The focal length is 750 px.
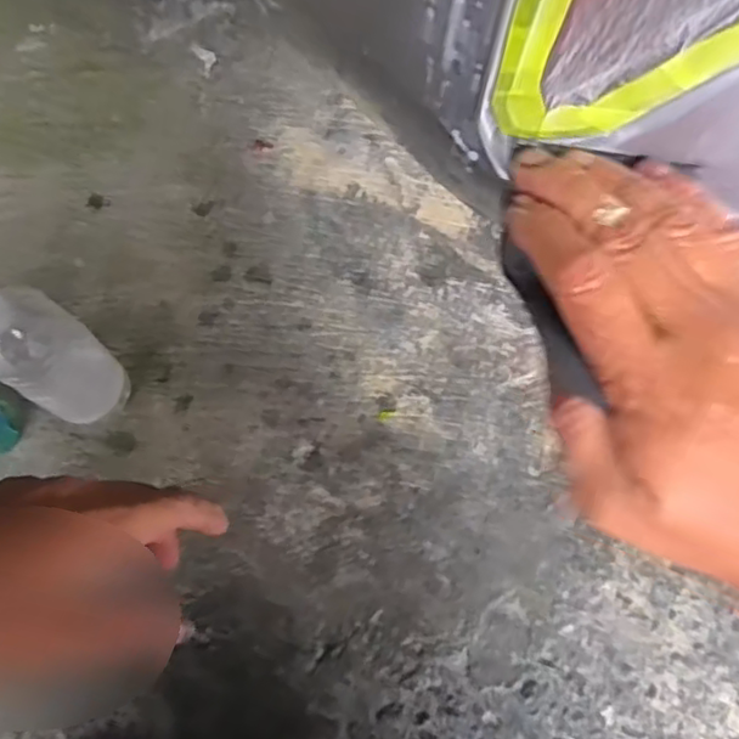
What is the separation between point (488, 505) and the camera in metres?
0.766

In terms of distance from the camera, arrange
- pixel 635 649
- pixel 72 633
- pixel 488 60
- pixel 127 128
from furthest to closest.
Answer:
pixel 127 128 > pixel 635 649 > pixel 72 633 > pixel 488 60

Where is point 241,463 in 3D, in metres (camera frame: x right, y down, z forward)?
(-0.133, 0.096, 0.765)

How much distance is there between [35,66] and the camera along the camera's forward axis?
2.921 ft

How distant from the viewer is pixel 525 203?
0.285 metres

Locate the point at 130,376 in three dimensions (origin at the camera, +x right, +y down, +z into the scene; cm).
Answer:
(-25.5, 0.7, 78.0)

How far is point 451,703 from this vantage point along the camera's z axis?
0.706 m

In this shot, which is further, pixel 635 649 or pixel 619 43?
pixel 635 649

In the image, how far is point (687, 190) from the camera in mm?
282

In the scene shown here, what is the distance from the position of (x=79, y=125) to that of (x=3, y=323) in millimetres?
401

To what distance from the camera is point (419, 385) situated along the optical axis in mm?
795

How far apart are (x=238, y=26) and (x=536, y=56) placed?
76.6cm

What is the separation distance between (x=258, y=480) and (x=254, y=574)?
93mm

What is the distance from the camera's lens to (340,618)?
0.719m

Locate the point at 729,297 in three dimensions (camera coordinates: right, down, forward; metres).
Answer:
(0.119, -0.024, 0.258)

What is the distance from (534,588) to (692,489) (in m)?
0.526

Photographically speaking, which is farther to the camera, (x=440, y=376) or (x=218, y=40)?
(x=218, y=40)

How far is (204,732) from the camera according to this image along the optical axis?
0.684m

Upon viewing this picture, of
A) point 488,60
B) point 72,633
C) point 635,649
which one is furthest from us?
point 635,649

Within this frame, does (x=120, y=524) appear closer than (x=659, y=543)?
No

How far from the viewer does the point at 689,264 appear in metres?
0.262

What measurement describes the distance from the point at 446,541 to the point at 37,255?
539mm

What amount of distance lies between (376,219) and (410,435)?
0.828 ft
